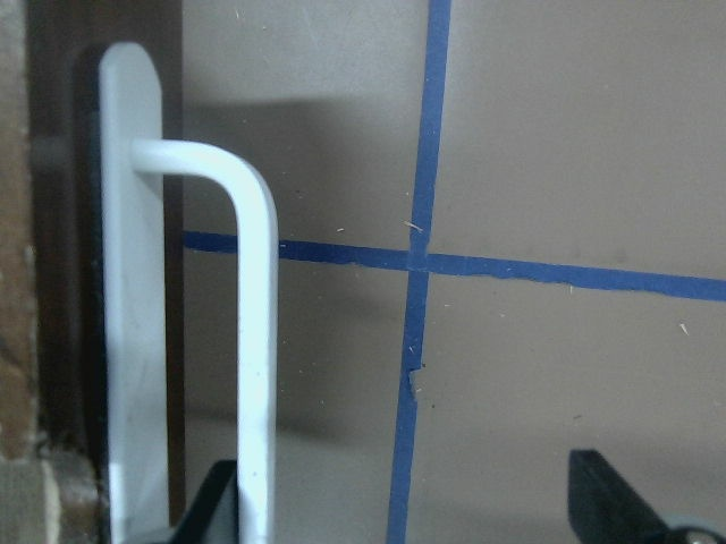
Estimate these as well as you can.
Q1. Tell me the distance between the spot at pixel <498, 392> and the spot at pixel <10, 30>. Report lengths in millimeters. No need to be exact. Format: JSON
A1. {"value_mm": 233}

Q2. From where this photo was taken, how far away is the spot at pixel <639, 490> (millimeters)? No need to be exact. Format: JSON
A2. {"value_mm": 253}

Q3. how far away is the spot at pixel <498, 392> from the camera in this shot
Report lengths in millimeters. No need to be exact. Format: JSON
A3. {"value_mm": 259}

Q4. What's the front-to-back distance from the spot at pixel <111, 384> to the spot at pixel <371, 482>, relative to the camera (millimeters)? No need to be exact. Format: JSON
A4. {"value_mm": 145}

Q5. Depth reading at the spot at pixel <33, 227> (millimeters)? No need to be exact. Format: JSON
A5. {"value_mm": 110}

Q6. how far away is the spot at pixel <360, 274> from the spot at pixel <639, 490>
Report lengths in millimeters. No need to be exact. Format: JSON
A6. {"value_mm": 171}

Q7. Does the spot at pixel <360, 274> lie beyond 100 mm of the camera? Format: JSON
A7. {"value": true}

